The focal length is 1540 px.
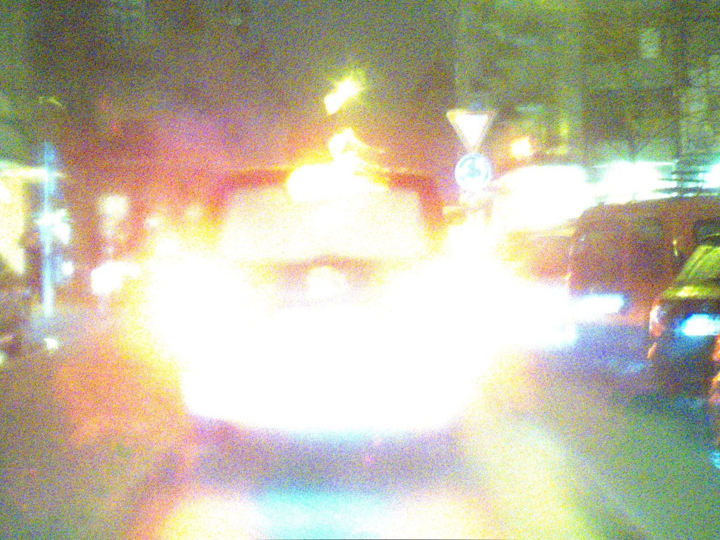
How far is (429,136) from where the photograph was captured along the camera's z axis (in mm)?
26548

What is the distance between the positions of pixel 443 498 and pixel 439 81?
17984 millimetres

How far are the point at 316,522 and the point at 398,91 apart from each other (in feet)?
61.9

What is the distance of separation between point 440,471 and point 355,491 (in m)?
0.62

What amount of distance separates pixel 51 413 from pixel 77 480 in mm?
3724

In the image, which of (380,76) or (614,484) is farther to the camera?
(380,76)

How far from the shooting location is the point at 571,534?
314 inches

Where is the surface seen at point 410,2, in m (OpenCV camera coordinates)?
(0.86, -4.53, 26.29)

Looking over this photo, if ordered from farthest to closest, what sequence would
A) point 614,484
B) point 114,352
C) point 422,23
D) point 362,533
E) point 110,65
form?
point 110,65 > point 422,23 > point 114,352 > point 614,484 > point 362,533

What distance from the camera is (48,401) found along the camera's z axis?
46.8ft

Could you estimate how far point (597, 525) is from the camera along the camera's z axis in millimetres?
8235

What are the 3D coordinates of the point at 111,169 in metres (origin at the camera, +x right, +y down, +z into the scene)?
(-9.66, -3.89, 60.09)

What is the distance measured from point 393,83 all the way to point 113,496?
17855 millimetres

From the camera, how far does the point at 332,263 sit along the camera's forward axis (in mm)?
9860

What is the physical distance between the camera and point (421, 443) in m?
9.84

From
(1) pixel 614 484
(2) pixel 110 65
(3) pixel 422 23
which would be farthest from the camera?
(2) pixel 110 65

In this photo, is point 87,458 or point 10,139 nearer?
point 87,458

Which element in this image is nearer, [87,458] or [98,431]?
[87,458]

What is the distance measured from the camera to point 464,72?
2638 cm

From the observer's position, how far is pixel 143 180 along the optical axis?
202 ft

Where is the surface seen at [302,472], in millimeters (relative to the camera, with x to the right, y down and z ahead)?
(-369, 1279, 9800)

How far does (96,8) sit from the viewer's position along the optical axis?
197 feet

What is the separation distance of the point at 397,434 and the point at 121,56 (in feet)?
170
